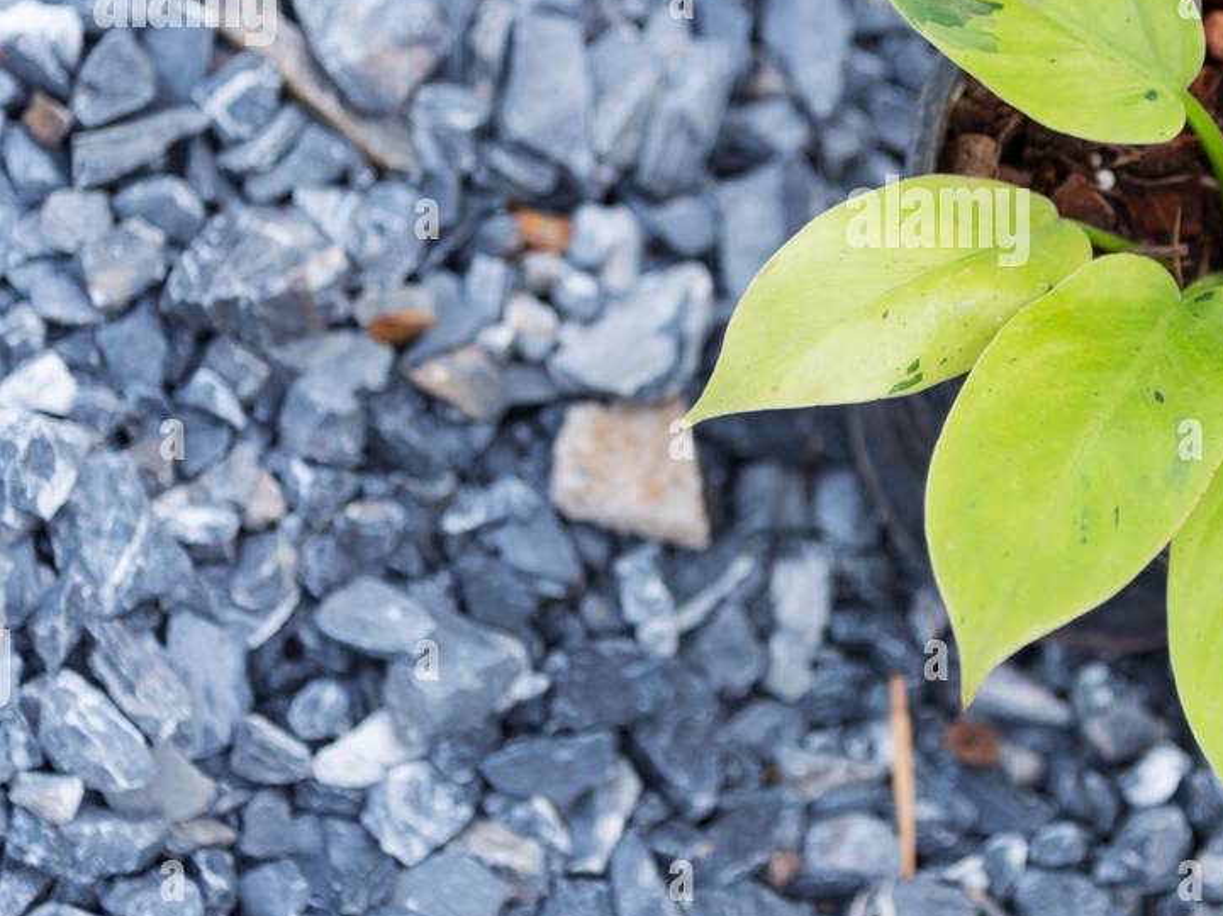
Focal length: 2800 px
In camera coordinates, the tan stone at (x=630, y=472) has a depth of 52.4 cm.
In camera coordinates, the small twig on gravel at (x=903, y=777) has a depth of 52.6 cm.
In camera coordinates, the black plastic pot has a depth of 50.9 cm.
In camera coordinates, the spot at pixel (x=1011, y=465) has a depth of 41.9 cm.
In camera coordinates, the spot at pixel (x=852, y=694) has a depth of 53.0 cm.
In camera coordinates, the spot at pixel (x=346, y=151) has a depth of 52.0 cm.
